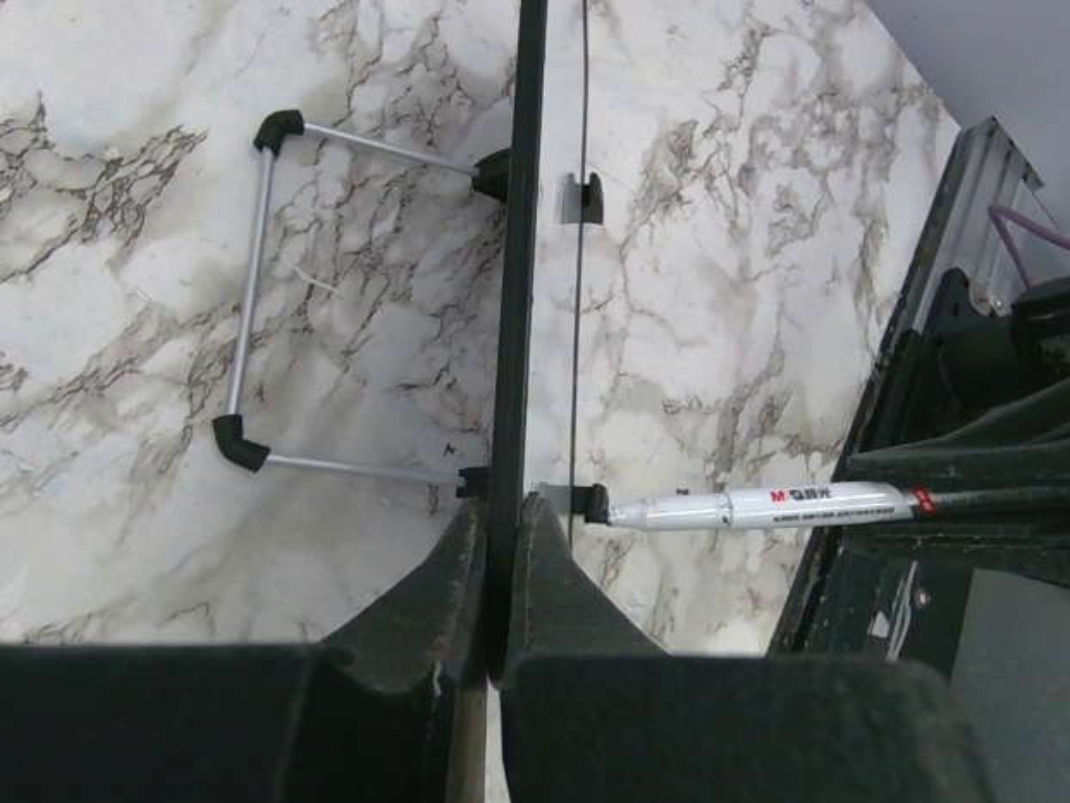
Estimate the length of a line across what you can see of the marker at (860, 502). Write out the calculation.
Real size ≈ 10.4 cm
Edges: (597, 521), (1056, 488)
Size in pixels = √((1056 - 597)² + (521 - 488)²) = 460 px
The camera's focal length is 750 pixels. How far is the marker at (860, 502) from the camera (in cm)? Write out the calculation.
Distance = focal length · real size / size in pixels = 750 · 10.4 / 460 = 17.0 cm
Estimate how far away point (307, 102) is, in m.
0.34
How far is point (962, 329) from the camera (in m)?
0.54
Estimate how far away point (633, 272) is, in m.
0.42
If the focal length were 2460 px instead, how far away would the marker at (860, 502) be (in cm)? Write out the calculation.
Distance = focal length · real size / size in pixels = 2460 · 10.4 / 460 = 55.6 cm
